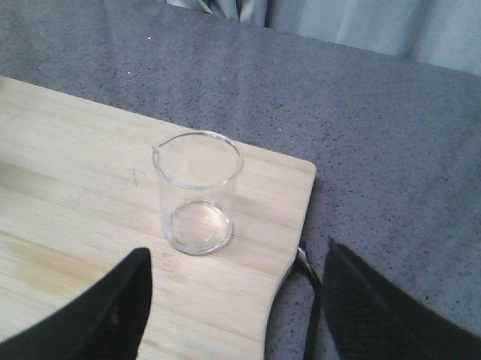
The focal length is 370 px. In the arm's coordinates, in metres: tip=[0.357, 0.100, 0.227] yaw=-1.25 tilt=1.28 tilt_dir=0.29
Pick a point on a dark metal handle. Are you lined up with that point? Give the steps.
Dark metal handle: at (308, 270)
Going straight down, the gripper lands: below the image
Error right in the image ≈ 0.050 m
Error up in the image ≈ 0.073 m
Image right, in the arm's axes = (cos(yaw), sin(yaw)) = (cos(-1.25), sin(-1.25)) = (0.315, -0.949)
Image up, in the arm's axes = (-sin(yaw), cos(yaw)) = (0.949, 0.315)
Move = error right × image right + error up × image up = 0.050 × (0.315, -0.949) + 0.073 × (0.949, 0.315) = (0.085, -0.024) m
Target = tip + move = (0.357, 0.100) + (0.085, -0.024) = (0.442, 0.076) m
Distance to move = √(0.085² + (-0.024)²) = 0.088 m
Lined up (within 0.02 m)? 0.088 ≥ 0.02, so no
